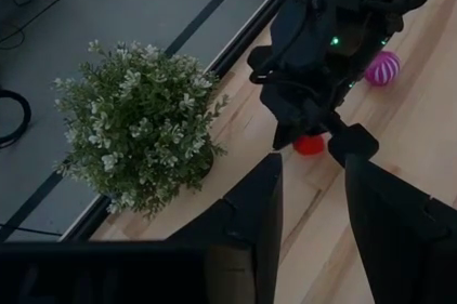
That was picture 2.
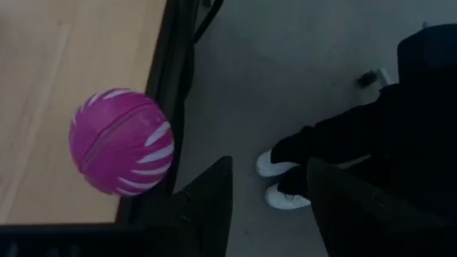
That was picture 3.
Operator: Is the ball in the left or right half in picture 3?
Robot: left
